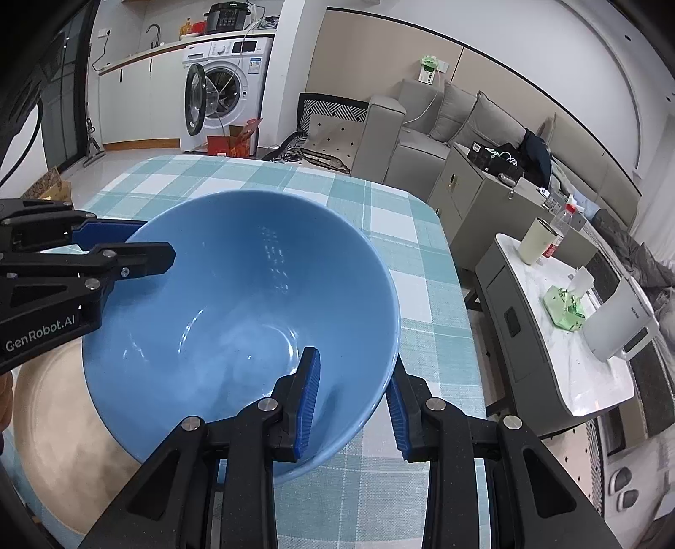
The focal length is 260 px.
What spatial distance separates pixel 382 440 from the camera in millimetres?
189

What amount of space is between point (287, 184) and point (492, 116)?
147.2 cm

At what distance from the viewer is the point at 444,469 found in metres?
0.049

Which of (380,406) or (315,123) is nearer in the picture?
(380,406)

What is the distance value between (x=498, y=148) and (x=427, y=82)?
71.5cm

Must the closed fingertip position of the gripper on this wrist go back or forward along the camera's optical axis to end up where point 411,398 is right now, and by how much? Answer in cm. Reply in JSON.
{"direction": "back", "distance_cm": 4.7}

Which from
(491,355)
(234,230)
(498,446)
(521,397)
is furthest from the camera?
(491,355)

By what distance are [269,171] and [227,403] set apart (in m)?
0.426

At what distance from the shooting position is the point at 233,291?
0.183m

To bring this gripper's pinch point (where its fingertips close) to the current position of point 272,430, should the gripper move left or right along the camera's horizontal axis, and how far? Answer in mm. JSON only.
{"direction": "left", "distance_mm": 24}

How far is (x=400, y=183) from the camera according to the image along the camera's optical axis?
133.1cm

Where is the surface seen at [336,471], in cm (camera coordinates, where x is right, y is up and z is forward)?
(-1.0, -13.7, 16.5)

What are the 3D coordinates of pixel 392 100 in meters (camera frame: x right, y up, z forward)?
(0.285, 1.268, 1.348)

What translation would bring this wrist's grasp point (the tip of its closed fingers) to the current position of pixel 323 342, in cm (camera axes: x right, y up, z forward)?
(-1.9, 0.3, 4.0)

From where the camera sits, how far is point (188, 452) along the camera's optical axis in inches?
1.99

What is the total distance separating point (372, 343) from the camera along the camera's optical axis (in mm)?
125

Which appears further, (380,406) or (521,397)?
(521,397)

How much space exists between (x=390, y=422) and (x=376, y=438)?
0.020 metres

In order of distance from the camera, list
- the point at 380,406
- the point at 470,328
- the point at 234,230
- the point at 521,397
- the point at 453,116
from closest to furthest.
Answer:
the point at 234,230
the point at 380,406
the point at 470,328
the point at 521,397
the point at 453,116

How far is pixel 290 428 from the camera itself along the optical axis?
6.8cm

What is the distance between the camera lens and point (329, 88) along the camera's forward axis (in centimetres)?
152.0

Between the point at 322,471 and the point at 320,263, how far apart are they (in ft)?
0.509

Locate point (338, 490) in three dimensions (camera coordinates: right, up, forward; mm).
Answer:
(-8, -150, 154)

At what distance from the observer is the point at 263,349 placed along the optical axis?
184mm

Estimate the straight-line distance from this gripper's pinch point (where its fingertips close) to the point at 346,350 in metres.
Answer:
0.017

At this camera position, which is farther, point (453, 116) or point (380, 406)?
point (453, 116)
